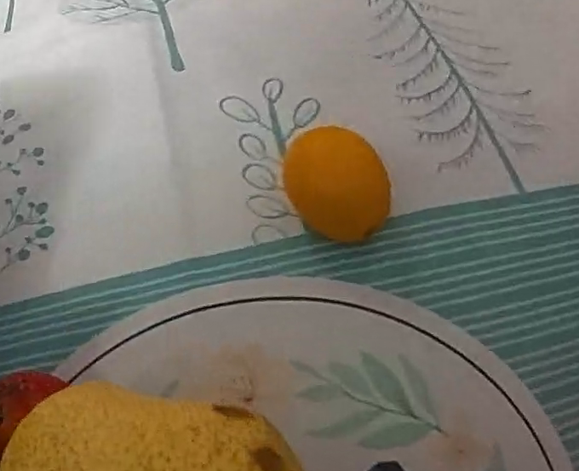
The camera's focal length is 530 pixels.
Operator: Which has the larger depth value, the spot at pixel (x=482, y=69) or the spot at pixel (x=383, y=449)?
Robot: The spot at pixel (x=482, y=69).
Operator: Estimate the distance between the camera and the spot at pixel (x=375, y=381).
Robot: Roughly 5.9 inches.
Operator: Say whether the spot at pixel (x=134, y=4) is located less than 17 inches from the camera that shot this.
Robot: Yes.
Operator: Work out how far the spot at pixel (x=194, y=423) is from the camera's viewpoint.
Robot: Roughly 4.0 inches.
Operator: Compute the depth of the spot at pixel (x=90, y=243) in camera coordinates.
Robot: Roughly 6.8 inches.
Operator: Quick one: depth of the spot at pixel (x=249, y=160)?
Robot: Roughly 7.3 inches.
